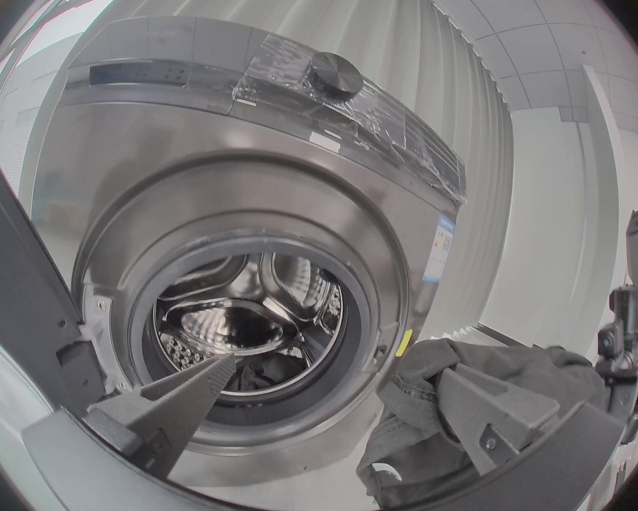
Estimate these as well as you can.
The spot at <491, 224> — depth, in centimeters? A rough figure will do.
The depth is 134cm.
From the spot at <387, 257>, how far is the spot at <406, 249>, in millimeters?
roughly 34mm
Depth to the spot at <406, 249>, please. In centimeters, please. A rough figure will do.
The spot at <406, 249> sits about 25cm away.
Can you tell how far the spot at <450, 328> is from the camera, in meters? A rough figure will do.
Approximately 1.36m.
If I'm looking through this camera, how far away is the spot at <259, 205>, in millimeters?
Approximately 166mm.
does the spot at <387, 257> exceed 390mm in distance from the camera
no
